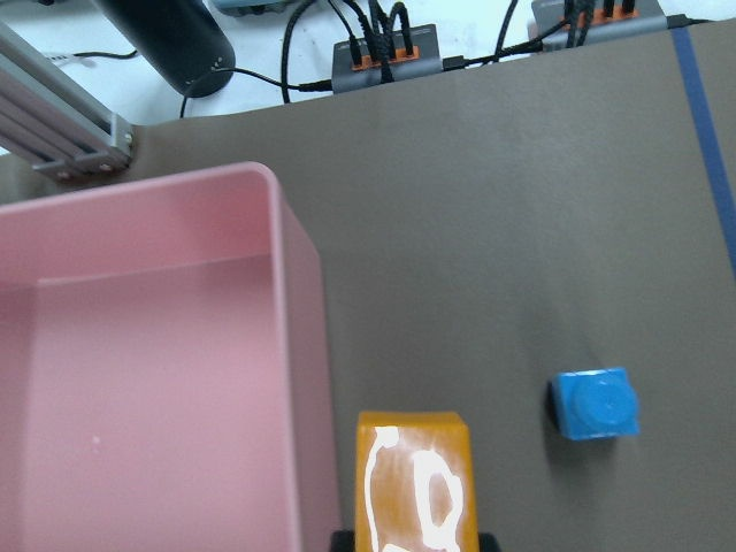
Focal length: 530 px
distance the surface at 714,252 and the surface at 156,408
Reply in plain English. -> The distance from the surface at 714,252 to the surface at 156,408 is 34.2 cm.
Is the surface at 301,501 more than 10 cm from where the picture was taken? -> Yes
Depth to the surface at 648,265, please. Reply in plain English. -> Along the camera's viewing axis, the surface at 648,265 is 30.2 cm out.
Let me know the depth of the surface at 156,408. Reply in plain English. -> From the lens, the surface at 156,408 is about 33.3 cm away.
